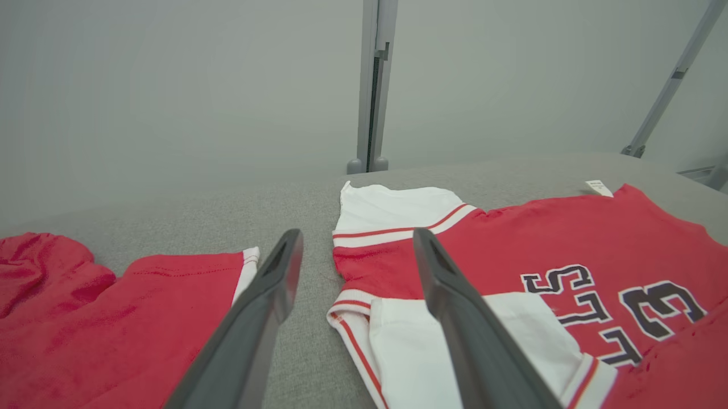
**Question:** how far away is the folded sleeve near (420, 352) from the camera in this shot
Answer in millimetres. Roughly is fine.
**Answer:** 167 millimetres

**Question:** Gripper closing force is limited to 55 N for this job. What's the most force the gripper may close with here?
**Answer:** 55 N

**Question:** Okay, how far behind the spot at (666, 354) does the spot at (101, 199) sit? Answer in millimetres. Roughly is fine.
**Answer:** 415 millimetres

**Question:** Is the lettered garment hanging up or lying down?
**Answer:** It is lying down on a grey surface.

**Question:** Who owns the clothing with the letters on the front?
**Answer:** Can't tell from the photo

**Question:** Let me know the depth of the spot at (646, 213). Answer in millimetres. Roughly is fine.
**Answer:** 312 millimetres

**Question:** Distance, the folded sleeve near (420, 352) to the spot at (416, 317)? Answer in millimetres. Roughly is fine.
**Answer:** 24 millimetres

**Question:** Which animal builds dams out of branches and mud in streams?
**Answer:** The beaver

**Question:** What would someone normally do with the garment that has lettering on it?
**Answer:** Wear it as clothing

